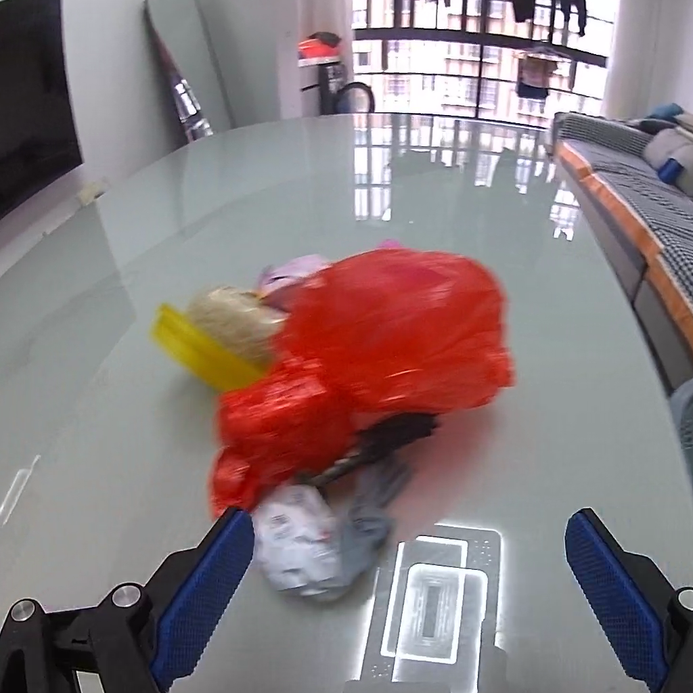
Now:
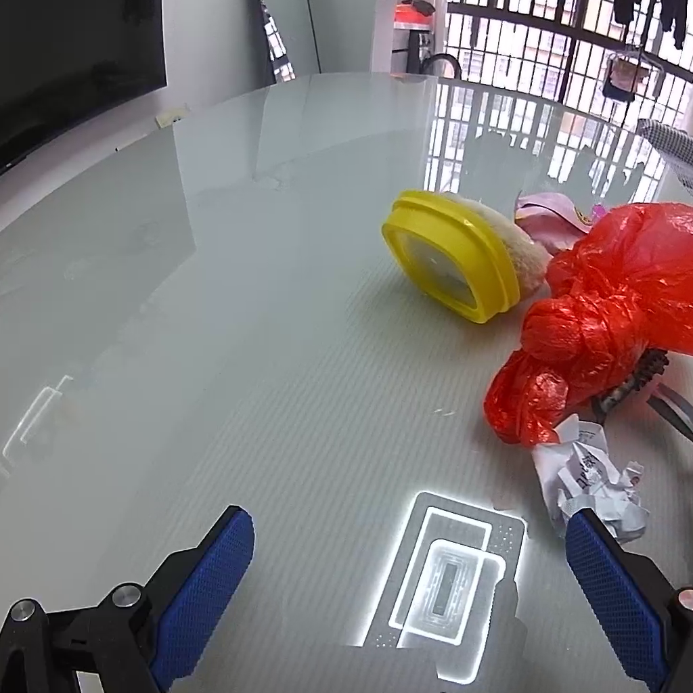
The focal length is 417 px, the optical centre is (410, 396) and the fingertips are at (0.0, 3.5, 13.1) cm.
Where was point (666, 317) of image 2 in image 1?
[367, 380]
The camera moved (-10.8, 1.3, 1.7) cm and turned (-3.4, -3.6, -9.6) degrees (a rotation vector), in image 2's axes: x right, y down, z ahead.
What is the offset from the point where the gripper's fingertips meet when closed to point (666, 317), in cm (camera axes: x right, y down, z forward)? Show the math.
Same point in image 1: (367, 380)
Lens distortion: too large to triangulate
Estimated depth ~ 13.7 cm
Right of the camera ~ 9.9 cm
Down from the camera ~ -3.1 cm
From the fingertips = (right, down, depth) - fingertips = (9.9, -3.1, 13.7) - (0.0, 3.5, 13.1) = (9.9, -6.6, 0.6) cm
Between the fingers? no
